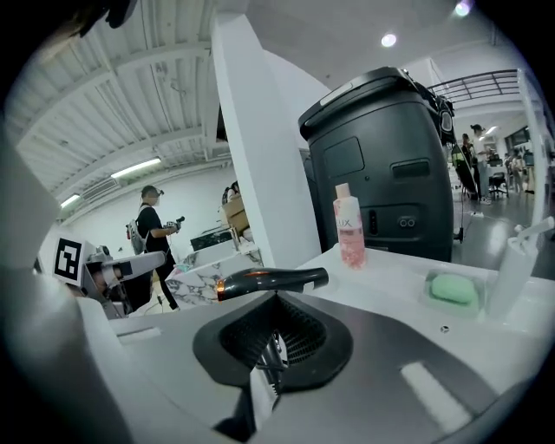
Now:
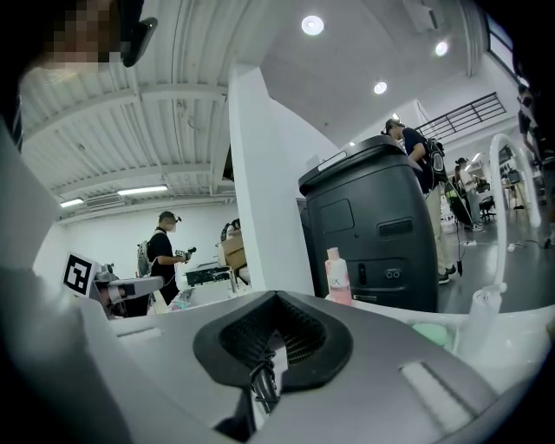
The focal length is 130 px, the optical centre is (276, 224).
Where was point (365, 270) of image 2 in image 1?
[376, 218]
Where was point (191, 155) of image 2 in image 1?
[179, 120]
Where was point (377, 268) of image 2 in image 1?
[390, 215]
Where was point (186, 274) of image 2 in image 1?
[191, 241]
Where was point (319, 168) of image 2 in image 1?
[321, 103]
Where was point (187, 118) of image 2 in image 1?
[170, 82]
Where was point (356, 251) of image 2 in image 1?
[367, 195]
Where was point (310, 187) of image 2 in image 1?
[313, 129]
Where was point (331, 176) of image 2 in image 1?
[336, 113]
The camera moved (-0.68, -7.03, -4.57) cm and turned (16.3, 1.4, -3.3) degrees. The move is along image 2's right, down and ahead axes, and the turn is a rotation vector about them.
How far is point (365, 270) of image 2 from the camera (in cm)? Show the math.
Match in image 1: (376, 218)
Lens distortion: too large to triangulate
Depth ≈ 43.9 cm
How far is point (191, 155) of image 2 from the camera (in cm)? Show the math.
Match in image 1: (179, 120)
Lens distortion: too large to triangulate
Depth ≈ 212.1 cm
